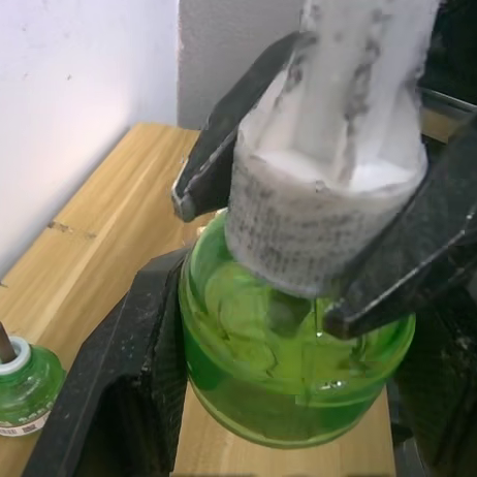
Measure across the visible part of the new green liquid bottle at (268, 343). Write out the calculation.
Physical size ≈ 3.9 cm
Edges: (178, 294), (373, 401)
Apparent size = √((373 - 178)² + (401 - 294)²) = 222 px
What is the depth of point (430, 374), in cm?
6.8
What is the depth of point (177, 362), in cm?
6.9
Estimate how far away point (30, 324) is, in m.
0.271
